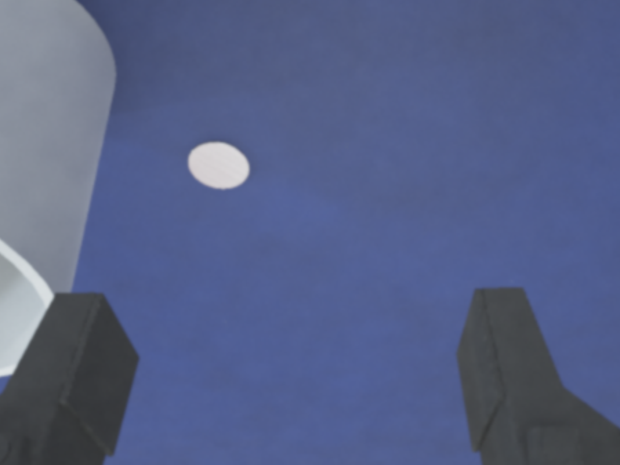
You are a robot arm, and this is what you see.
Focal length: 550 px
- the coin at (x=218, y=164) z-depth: 23.3 cm
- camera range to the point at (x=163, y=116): 21.8 cm
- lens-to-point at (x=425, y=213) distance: 25.3 cm
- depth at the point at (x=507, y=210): 25.0 cm
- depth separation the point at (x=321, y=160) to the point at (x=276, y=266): 5.4 cm
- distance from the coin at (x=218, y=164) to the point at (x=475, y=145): 10.7 cm
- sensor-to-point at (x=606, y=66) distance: 19.5 cm
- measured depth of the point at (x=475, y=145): 22.3 cm
